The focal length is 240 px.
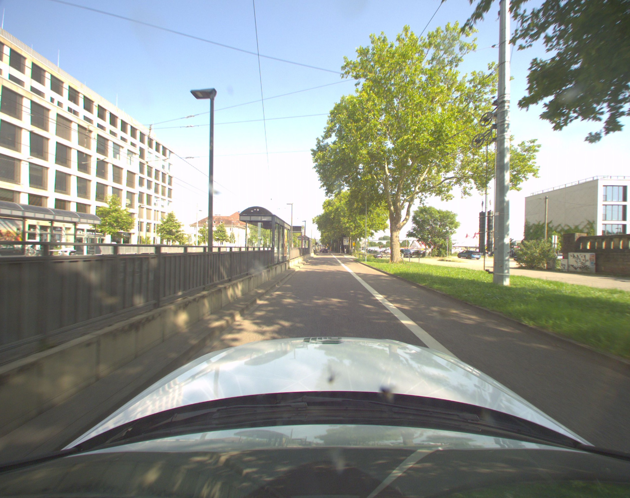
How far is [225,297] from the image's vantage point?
574cm

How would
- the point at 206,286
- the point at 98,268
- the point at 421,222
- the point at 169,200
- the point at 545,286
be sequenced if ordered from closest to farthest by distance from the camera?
the point at 206,286, the point at 545,286, the point at 98,268, the point at 421,222, the point at 169,200

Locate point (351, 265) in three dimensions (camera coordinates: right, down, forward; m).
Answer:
(2.58, 1.47, 19.27)

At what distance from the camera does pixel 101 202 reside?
37.7m

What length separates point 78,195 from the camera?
3445 cm

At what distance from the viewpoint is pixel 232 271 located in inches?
256

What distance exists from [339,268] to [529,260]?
13.6 meters

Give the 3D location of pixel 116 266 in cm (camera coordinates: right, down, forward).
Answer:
(-1299, 122, 1510)

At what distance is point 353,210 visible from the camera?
27995 millimetres

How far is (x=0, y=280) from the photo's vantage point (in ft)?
29.7

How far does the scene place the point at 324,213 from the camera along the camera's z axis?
60546mm

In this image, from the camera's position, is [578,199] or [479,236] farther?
[578,199]

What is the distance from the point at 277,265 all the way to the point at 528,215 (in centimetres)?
6674

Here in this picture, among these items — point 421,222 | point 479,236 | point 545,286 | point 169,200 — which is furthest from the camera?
point 169,200

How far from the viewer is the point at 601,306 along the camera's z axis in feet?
16.6

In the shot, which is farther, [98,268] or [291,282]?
[98,268]

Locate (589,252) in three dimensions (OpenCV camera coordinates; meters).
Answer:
(15.47, 0.27, 13.53)

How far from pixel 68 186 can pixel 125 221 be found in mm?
9728

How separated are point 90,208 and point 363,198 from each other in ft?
134

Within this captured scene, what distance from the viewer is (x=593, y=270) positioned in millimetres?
13435

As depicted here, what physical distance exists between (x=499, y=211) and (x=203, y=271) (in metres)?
10.2

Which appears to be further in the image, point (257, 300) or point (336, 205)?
point (336, 205)

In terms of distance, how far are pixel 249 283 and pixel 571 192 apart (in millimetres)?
64297
